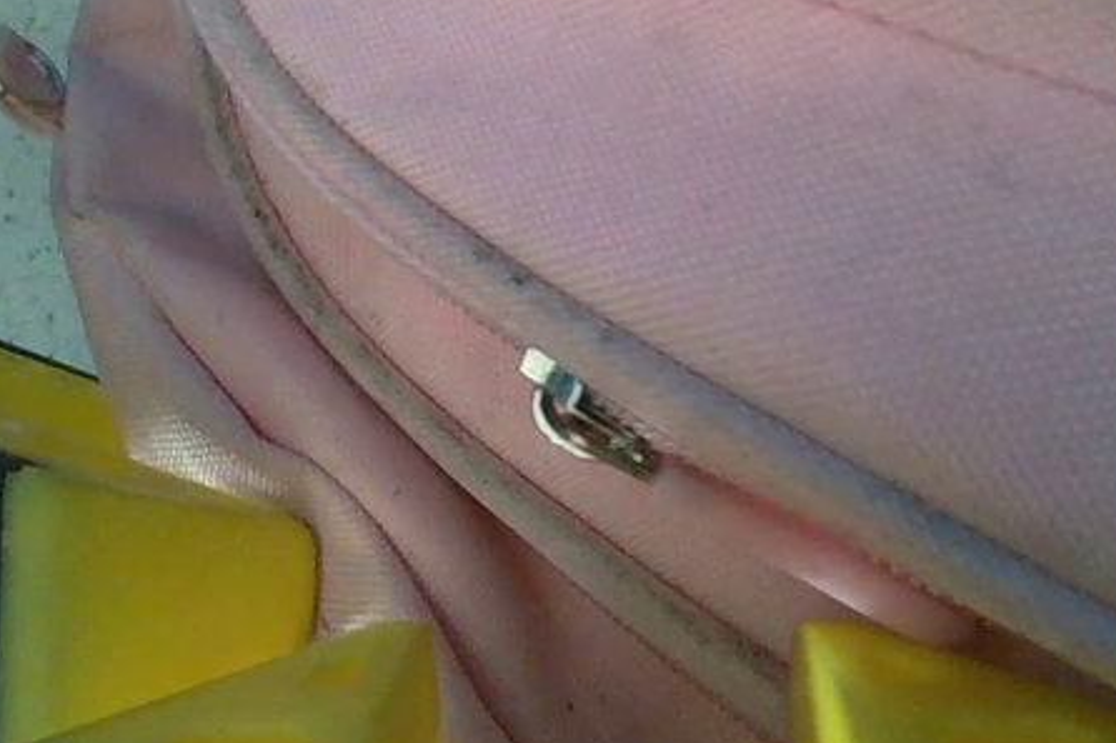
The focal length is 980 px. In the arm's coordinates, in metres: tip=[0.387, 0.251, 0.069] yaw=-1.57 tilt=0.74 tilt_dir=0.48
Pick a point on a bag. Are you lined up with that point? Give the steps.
Bag: pixel (884, 116)
Going straight down, the gripper lands at: (623, 666)
Gap right in the image: about 0.031 m
Gap up in the image: about 0.042 m
Image right, in the arm's axes = (cos(yaw), sin(yaw)) = (cos(-1.57), sin(-1.57)) = (0.001, -1.000)
Image up, in the arm's axes = (-sin(yaw), cos(yaw)) = (1.000, 0.001)
Move = gap right * image right + gap up * image up = 0.031 * (0.001, -1.000) + 0.042 * (1.000, 0.001) = (0.042, -0.031) m
Target = tip + move = (0.387, 0.251) + (0.042, -0.031) = (0.429, 0.220) m
Length of the move = sqrt(0.042^2 + (-0.031)^2) = 0.052 m
Lined up (within 0.02 m)? 0.052 >= 0.02, so no
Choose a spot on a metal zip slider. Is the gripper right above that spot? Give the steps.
Metal zip slider: pixel (579, 424)
Going straight down, the gripper lands at: (623, 666)
Gap right in the image: about 0.004 m
Gap up in the image: about 0.023 m
Image right, in the arm's axes = (cos(yaw), sin(yaw)) = (cos(-1.57), sin(-1.57)) = (0.001, -1.000)
Image up, in the arm's axes = (-sin(yaw), cos(yaw)) = (1.000, 0.001)
Move = gap right * image right + gap up * image up = 0.004 * (0.001, -1.000) + 0.023 * (1.000, 0.001) = (0.023, -0.004) m
Target = tip + move = (0.387, 0.251) + (0.023, -0.004) = (0.410, 0.247) m
Length of the move = sqrt(0.023^2 + (-0.004)^2) = 0.023 m
Lined up (within 0.02 m)? 0.023 >= 0.02, so no
